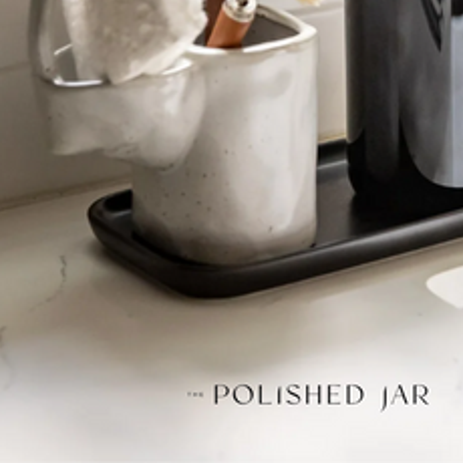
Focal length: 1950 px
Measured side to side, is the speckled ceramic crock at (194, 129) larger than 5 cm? yes
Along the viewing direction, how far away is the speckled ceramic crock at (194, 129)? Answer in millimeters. 803 mm
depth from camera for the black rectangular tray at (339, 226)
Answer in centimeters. 87.6 cm
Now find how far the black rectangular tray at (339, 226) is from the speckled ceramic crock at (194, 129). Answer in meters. 0.107 m
